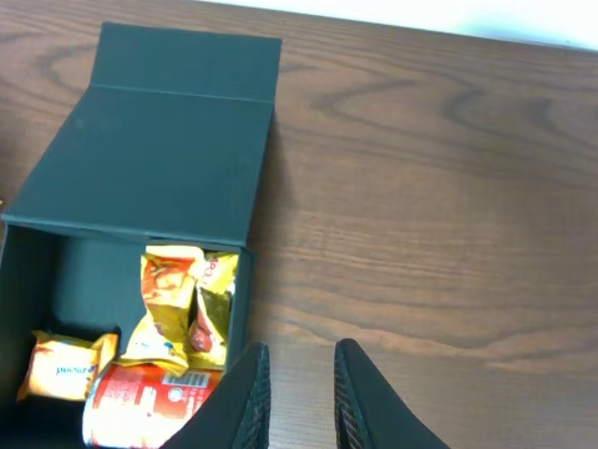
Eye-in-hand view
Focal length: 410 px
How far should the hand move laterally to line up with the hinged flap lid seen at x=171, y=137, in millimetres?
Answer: Left 124 millimetres
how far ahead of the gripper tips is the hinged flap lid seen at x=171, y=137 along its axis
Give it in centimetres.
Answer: 31.7 centimetres
